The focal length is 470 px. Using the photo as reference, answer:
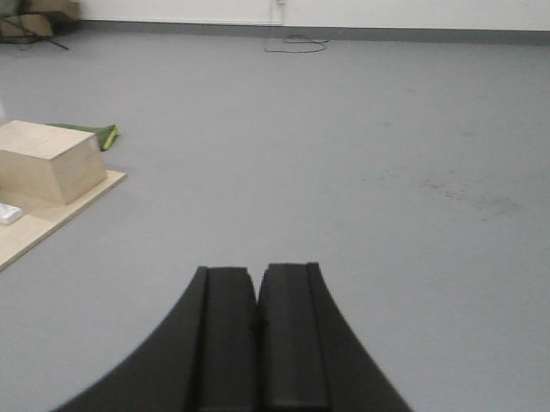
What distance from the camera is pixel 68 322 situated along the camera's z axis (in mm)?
1319

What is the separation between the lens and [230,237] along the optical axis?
1.599 meters

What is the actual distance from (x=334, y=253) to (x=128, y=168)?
3.401 ft

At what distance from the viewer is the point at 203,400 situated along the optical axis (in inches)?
3.79

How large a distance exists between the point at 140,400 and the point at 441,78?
9.468 feet

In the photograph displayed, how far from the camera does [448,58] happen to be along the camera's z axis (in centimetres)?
296.0

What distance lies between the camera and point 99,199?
184.1cm

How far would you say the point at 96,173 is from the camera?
1.878 metres

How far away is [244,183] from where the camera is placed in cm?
188.6

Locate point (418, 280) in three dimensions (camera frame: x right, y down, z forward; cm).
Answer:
(41.0, 21.1, 139.4)

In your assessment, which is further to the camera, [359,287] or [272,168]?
[272,168]

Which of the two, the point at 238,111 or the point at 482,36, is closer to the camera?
the point at 238,111

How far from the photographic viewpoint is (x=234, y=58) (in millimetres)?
3301

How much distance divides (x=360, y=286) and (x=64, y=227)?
1.057 m

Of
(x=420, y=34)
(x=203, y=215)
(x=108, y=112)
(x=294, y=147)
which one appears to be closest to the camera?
(x=203, y=215)

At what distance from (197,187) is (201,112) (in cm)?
77.7

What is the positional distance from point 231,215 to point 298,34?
236.6 centimetres

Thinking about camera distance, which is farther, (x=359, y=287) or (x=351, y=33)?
(x=351, y=33)

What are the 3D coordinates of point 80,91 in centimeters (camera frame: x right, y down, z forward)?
(-123.6, -72.8, 295.3)

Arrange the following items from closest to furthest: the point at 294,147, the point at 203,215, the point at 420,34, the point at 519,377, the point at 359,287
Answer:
the point at 519,377 → the point at 359,287 → the point at 203,215 → the point at 294,147 → the point at 420,34

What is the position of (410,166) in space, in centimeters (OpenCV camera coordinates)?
(54.0, -16.0, 191.8)

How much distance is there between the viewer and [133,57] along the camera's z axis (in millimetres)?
3486

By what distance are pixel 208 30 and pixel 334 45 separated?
1.140 metres
